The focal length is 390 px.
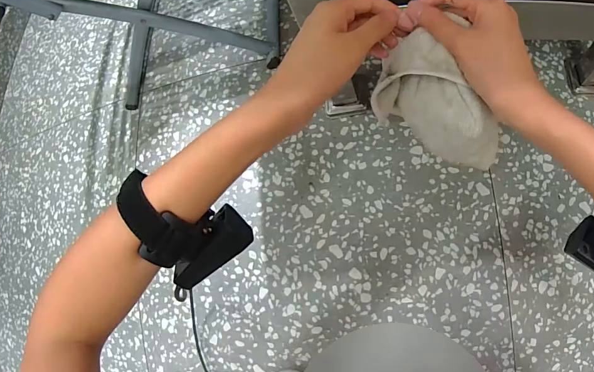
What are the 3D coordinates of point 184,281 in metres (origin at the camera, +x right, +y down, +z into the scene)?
(-0.090, 0.071, 0.285)

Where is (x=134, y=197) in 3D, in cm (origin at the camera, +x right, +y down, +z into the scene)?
(-10.3, 0.6, 22.7)

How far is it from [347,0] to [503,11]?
0.106 m

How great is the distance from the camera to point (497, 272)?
480mm

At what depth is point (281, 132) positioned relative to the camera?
23.8 cm

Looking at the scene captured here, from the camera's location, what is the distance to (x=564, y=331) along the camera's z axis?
431 mm

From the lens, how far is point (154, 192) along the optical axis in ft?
0.749

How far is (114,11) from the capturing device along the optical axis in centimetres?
50.9

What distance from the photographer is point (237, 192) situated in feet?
2.016

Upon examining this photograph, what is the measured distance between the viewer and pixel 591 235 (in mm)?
207

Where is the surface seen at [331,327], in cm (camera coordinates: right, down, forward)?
(4.4, 20.2, 53.1)

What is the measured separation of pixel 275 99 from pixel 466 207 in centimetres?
39.0

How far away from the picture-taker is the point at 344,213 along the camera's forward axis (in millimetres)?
557

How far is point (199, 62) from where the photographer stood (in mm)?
696
